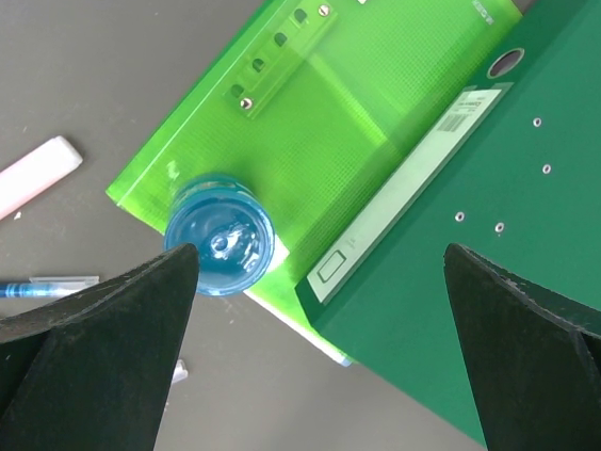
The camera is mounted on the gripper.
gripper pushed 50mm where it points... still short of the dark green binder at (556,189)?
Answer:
yes
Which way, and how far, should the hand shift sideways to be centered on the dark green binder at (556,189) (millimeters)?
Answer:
right 165mm
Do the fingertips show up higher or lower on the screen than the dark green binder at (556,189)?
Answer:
lower
